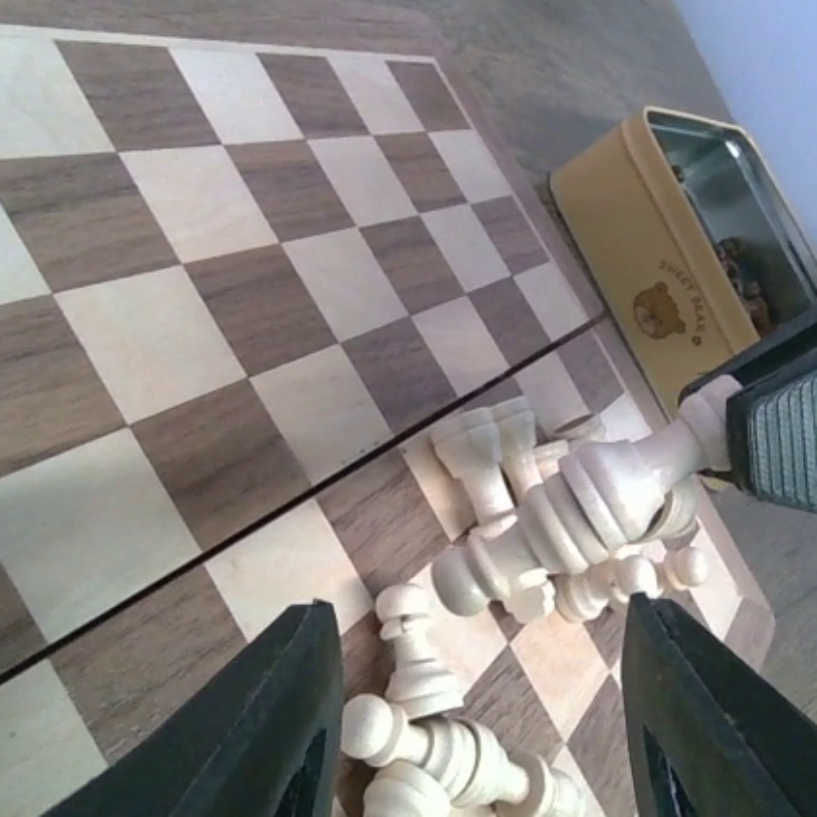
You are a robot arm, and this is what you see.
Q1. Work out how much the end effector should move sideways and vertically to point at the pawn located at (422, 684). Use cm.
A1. left by 1.2 cm, down by 5.1 cm

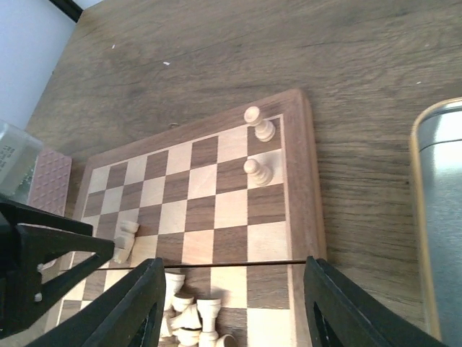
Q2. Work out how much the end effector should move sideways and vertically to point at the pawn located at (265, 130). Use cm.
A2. right by 2.5 cm, up by 0.6 cm

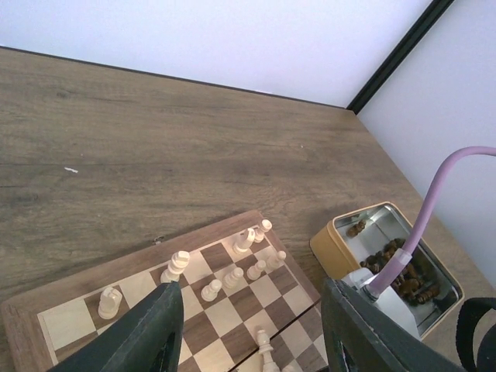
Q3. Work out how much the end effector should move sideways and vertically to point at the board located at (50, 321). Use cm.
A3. left by 16.2 cm, down by 12.7 cm

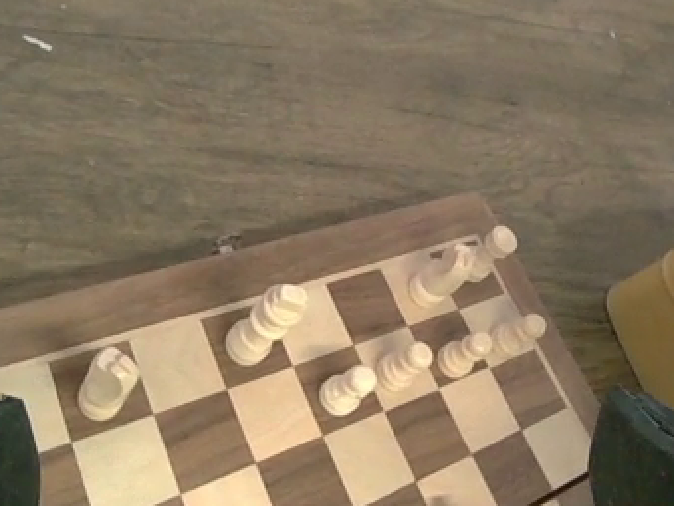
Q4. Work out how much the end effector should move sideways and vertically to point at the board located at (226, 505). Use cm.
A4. left by 3.1 cm, down by 15.9 cm

